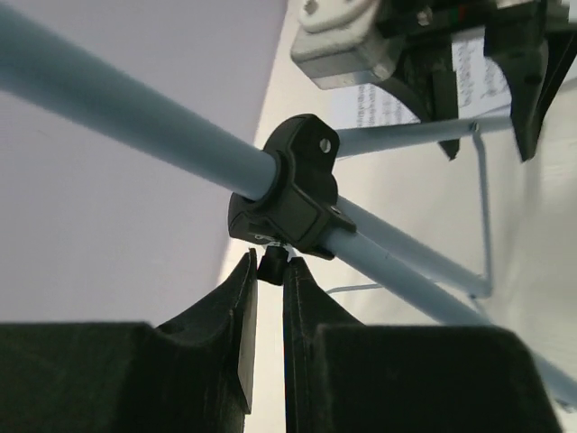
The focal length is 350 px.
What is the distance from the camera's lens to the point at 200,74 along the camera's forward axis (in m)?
0.63

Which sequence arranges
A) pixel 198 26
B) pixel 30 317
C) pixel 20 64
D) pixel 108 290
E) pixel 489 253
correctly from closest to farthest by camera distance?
pixel 20 64
pixel 489 253
pixel 30 317
pixel 108 290
pixel 198 26

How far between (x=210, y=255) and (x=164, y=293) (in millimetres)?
104

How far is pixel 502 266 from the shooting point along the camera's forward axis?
331 mm

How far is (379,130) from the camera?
181 millimetres

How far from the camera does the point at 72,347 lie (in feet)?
0.11

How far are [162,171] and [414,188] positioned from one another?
39.5cm

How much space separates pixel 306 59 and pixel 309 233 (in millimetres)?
75

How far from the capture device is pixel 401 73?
0.664 ft

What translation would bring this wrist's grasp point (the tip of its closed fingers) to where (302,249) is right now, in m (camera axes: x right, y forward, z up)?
(0.010, -0.023, 0.009)

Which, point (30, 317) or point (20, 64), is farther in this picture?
point (30, 317)

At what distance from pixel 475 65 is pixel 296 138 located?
38.1cm

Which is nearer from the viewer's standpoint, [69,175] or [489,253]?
[489,253]

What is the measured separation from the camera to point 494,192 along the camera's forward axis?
0.35 meters

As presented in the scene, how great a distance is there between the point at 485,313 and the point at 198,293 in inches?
18.00

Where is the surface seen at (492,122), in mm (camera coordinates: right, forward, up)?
(151, 262, 74)

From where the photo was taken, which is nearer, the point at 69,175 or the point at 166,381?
the point at 166,381

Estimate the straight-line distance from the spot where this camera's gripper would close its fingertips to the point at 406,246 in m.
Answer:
0.09

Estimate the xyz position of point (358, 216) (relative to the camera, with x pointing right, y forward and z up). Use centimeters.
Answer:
(3.3, 17.1, 0.2)

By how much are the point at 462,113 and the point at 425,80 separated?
218 millimetres

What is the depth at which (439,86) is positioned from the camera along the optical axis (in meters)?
0.23

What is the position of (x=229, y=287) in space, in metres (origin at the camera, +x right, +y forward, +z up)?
(-0.018, 0.105, -0.020)

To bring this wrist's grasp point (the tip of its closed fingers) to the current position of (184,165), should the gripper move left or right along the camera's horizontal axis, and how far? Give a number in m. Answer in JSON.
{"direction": "left", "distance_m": 0.026}

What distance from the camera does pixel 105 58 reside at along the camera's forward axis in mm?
523

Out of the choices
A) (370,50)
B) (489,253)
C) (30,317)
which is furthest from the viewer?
(30,317)

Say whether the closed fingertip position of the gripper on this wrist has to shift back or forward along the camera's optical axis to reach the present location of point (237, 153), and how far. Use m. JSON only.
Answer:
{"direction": "back", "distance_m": 0.032}

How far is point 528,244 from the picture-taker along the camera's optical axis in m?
0.32
